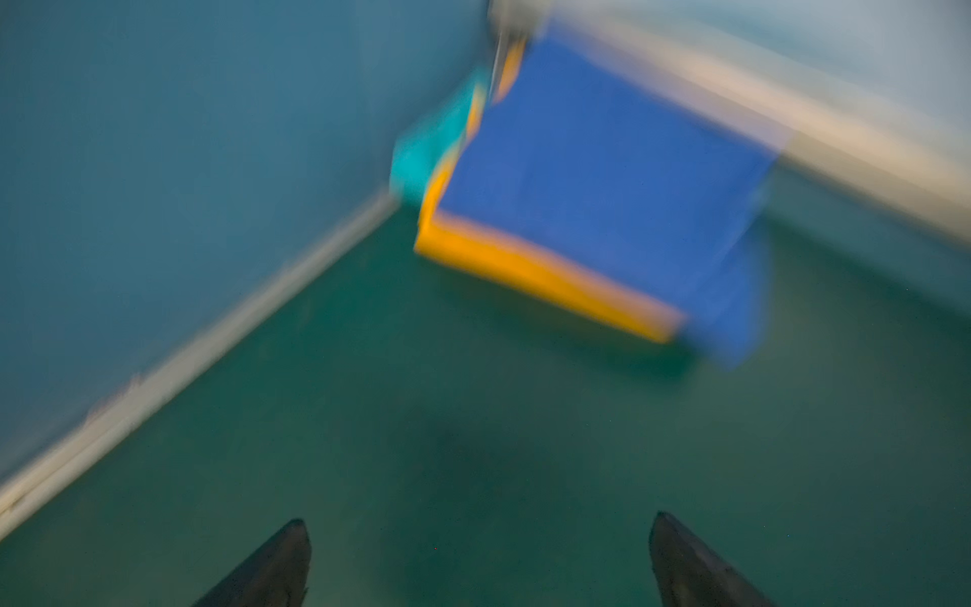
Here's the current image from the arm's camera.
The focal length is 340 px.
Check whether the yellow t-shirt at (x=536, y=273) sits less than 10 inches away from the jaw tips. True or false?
True.

